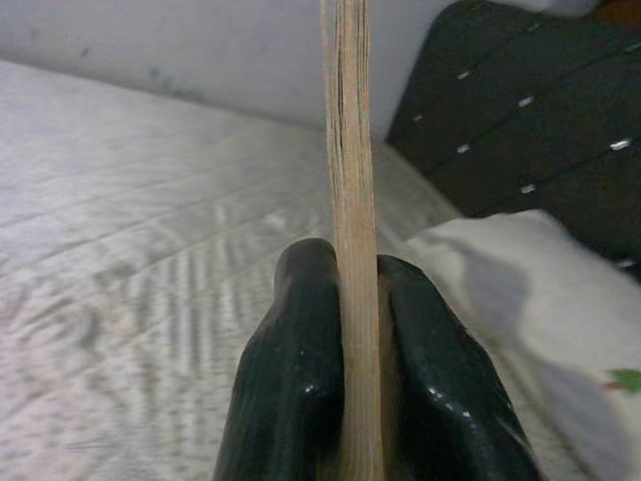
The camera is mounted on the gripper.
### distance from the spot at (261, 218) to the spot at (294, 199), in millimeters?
133

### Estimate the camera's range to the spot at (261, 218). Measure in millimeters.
804

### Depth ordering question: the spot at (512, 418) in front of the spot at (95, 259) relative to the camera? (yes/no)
Yes.

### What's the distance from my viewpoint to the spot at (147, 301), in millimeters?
537

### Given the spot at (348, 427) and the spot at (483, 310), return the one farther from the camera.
spot at (483, 310)

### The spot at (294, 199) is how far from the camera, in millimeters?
914

